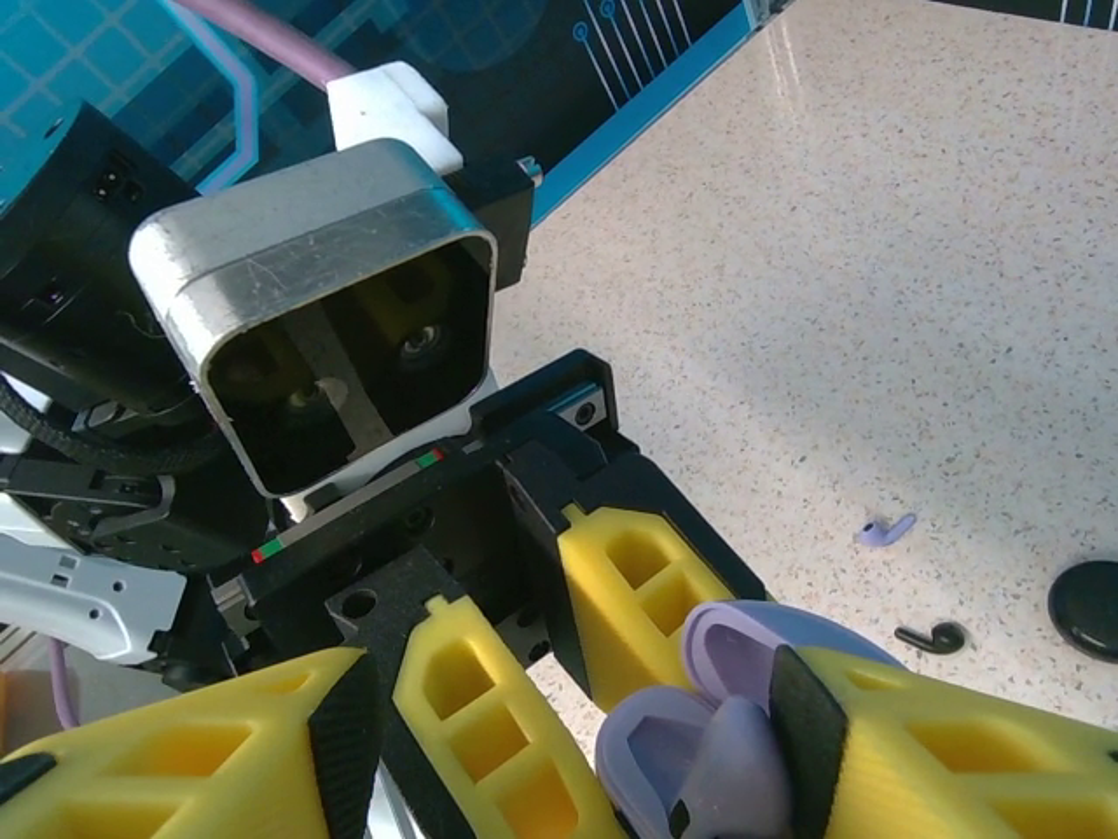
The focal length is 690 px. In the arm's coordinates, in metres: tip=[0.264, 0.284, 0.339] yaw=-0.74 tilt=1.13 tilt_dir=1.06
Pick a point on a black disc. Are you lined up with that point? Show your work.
Black disc: pixel (1085, 593)
Going straight down, the gripper lands at: (617, 707)
Error right in the picture: about 0.133 m
Error up in the picture: about 0.099 m
Picture right, in the arm's axes = (cos(yaw), sin(yaw)) = (cos(-0.74), sin(-0.74)) = (0.738, -0.674)
Picture up, in the arm's axes = (-sin(yaw), cos(yaw)) = (0.674, 0.738)
Move = error right * picture right + error up * picture up = 0.133 * (0.738, -0.674) + 0.099 * (0.674, 0.738) = (0.165, -0.017) m
Target = tip + move = (0.264, 0.284) + (0.165, -0.017) = (0.429, 0.267) m
Distance to move = sqrt(0.165^2 + (-0.017)^2) = 0.166 m
Lined up (within 0.02 m)? 0.166 >= 0.02, so no
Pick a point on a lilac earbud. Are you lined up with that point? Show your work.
Lilac earbud: pixel (876, 533)
Going straight down, the gripper lands at: (617, 707)
Error right in the picture: about 0.049 m
Error up in the picture: about 0.153 m
Picture right, in the arm's axes = (cos(yaw), sin(yaw)) = (cos(-0.74), sin(-0.74)) = (0.738, -0.674)
Picture up, in the arm's axes = (-sin(yaw), cos(yaw)) = (0.674, 0.738)
Move = error right * picture right + error up * picture up = 0.049 * (0.738, -0.674) + 0.153 * (0.674, 0.738) = (0.139, 0.080) m
Target = tip + move = (0.264, 0.284) + (0.139, 0.080) = (0.403, 0.364) m
Distance to move = sqrt(0.139^2 + 0.080^2) = 0.160 m
Lined up (within 0.02 m)? 0.160 >= 0.02, so no
